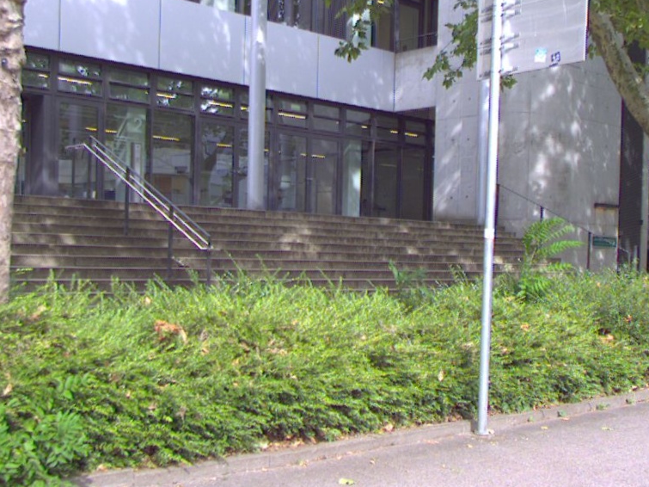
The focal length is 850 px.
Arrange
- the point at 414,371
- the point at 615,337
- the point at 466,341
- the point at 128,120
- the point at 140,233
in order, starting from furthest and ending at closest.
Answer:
1. the point at 128,120
2. the point at 140,233
3. the point at 615,337
4. the point at 466,341
5. the point at 414,371

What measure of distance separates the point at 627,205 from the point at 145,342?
2174 cm

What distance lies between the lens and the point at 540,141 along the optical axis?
22299mm

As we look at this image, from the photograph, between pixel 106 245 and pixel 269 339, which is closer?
pixel 269 339

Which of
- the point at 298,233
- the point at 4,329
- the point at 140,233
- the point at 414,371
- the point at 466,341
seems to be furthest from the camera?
the point at 298,233

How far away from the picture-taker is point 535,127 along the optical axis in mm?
22316

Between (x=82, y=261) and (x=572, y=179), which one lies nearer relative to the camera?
(x=82, y=261)

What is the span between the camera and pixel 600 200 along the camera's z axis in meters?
23.6

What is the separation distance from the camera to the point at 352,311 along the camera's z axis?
739 cm

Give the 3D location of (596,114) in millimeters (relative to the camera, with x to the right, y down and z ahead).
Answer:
(7290, -3313, 23463)

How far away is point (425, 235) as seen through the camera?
1895cm

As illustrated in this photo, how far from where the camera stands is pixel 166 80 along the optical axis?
24.6 meters

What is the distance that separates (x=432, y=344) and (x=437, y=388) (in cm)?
33

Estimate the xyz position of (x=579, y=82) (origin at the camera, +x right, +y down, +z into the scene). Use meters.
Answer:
(6.69, -4.07, 22.89)

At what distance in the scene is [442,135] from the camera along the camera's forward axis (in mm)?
23777

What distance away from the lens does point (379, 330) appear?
22.0 ft

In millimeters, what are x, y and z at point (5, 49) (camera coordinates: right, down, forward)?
(-1811, -1058, 4777)

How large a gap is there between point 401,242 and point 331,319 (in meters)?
11.3

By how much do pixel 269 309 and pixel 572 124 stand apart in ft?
59.8

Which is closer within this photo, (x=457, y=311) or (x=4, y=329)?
(x=4, y=329)

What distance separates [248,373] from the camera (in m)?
5.69

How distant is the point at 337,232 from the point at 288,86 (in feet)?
22.5

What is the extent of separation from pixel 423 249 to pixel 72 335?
13.3 metres
